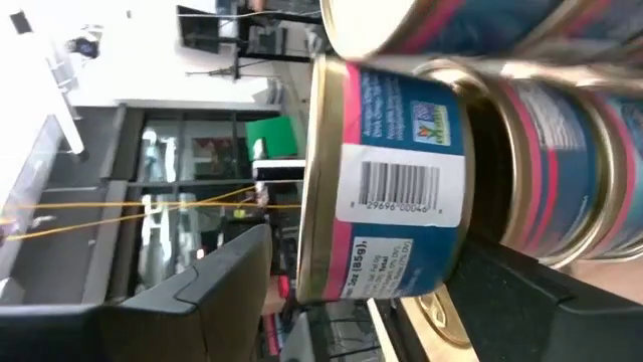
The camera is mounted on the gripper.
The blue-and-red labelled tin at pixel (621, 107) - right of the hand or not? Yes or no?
yes
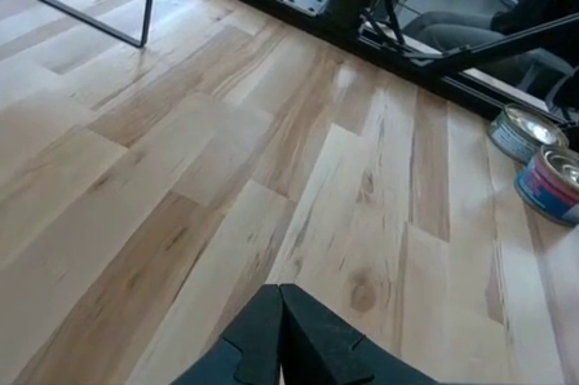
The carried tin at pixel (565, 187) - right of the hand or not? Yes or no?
yes
